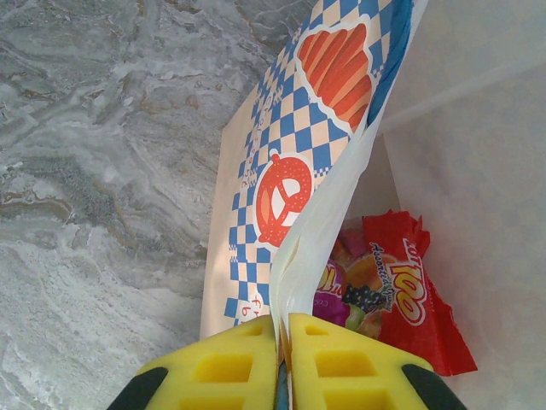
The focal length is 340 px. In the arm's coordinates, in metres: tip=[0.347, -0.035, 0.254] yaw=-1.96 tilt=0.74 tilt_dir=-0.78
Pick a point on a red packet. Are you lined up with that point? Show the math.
Red packet: pixel (409, 282)
Where the gripper would land if lowered straight down: (199, 296)
Error right in the picture ≈ 0.143 m
Error up in the picture ≈ 0.013 m
Picture right, in the arm's axes = (cos(yaw), sin(yaw)) = (cos(-1.96), sin(-1.96)) = (-0.379, -0.925)
Picture up, in the arm's axes = (-sin(yaw), cos(yaw)) = (0.925, -0.379)
Move = error right × picture right + error up × picture up = 0.143 × (-0.379, -0.925) + 0.013 × (0.925, -0.379) = (-0.042, -0.137) m
Target = tip + move = (0.347, -0.035) + (-0.042, -0.137) = (0.305, -0.172) m
Distance to move = √((-0.042)² + (-0.137)²) = 0.143 m
Lined up (within 0.02 m)? 0.143 ≥ 0.02, so no
